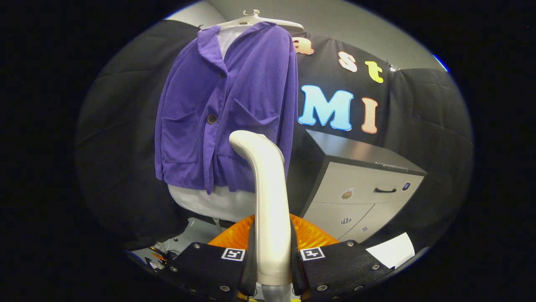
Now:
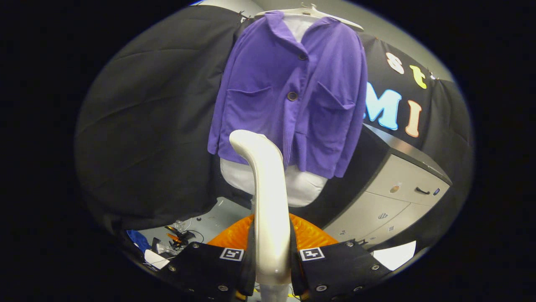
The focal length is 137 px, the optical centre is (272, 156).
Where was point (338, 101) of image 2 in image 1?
[256, 116]
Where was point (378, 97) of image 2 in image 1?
[328, 100]
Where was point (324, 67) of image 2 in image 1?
[242, 82]
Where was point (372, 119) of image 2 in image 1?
[323, 123]
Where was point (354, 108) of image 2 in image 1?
[279, 120]
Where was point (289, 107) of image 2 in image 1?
[208, 131]
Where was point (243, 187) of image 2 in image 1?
[193, 209]
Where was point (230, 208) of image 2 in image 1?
[203, 227]
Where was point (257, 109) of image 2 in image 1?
[185, 135]
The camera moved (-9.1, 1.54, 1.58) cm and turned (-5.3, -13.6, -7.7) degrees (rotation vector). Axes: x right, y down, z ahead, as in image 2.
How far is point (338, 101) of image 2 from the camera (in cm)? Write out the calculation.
Match in image 1: (256, 116)
Lens distortion: too large to triangulate
Depth: about 24.4 cm
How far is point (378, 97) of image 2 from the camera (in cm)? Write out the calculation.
Match in image 1: (328, 100)
Lens distortion: too large to triangulate
Depth: about 58.6 cm
